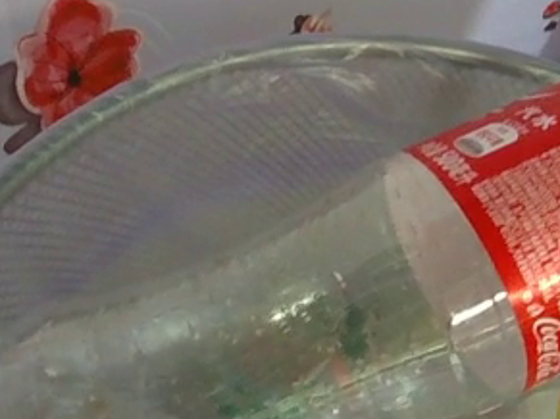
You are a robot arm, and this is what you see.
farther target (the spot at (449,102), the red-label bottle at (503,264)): the spot at (449,102)
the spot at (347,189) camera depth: 172 millimeters
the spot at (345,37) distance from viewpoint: 216 millimeters
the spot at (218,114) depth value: 212 millimeters
